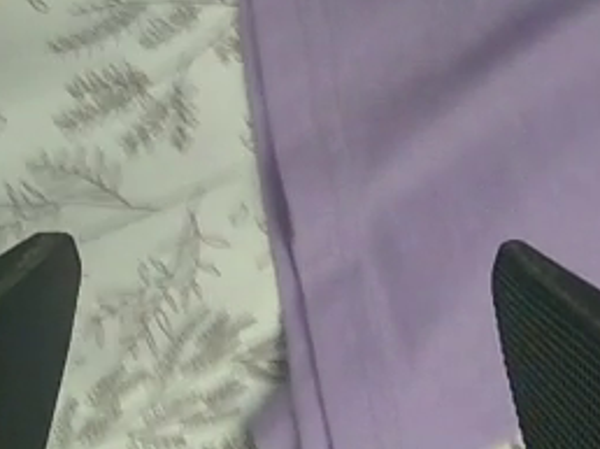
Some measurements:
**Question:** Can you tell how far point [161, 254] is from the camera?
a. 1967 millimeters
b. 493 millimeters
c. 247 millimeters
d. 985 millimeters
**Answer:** c

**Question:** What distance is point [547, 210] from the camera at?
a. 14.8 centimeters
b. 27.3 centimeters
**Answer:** b

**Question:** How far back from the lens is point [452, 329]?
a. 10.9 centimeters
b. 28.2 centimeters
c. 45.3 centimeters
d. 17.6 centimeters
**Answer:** b

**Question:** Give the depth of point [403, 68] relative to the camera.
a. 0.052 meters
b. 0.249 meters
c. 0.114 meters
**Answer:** b

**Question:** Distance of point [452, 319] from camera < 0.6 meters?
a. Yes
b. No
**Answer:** a

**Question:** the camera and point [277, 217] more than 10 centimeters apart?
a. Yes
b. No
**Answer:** a

